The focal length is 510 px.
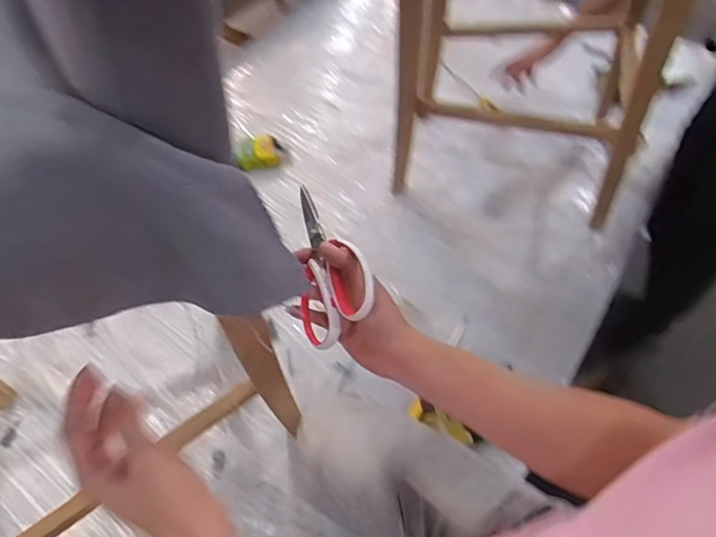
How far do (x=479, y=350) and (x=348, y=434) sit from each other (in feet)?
1.272

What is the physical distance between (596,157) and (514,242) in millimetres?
347

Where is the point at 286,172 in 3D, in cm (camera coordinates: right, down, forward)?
(-17.2, -23.0, 120.8)

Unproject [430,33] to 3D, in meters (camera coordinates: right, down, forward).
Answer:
(0.164, -0.538, 1.177)

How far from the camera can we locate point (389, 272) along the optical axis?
105.2 cm

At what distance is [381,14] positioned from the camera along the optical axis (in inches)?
65.25

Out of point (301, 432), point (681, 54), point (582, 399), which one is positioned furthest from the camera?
point (681, 54)

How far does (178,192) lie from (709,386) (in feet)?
6.517

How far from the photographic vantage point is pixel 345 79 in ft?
4.829

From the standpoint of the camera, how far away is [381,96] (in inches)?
54.86

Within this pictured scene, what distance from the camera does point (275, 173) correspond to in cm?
119.9

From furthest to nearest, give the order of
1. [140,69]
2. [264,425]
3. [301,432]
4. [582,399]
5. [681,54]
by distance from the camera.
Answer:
[681,54], [264,425], [301,432], [582,399], [140,69]

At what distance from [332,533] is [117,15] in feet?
2.486

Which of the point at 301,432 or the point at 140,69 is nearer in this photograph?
the point at 140,69

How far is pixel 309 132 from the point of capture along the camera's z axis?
1.313 m

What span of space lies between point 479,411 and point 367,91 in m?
1.121

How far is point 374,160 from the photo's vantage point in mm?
1231

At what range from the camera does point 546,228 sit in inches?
44.73

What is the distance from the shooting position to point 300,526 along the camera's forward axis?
782mm

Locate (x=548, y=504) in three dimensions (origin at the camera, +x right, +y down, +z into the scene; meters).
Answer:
(0.210, 0.261, 0.576)

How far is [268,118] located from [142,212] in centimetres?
113.5

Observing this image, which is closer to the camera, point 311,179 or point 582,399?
point 582,399

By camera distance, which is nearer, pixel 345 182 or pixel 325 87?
pixel 345 182
